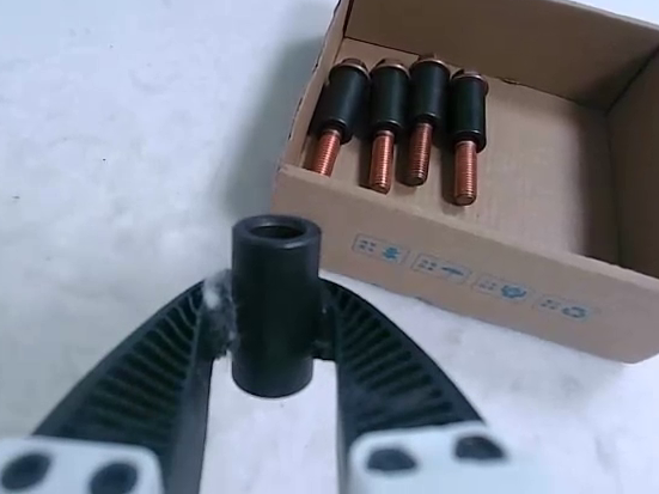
Operator: The black sleeve at pixel (274, 303) — how wide is it in reality, in inches?
Robot: 0.8
Operator: Need to know how long the black sleeve at pixel (274, 303) is before moving on. (Unit: inches)
Robot: 1.6
Operator: Which is farther from the spot the photo was taken from, the black sleeve at pixel (274, 303) or the cardboard box at pixel (470, 267)?
Robot: cardboard box
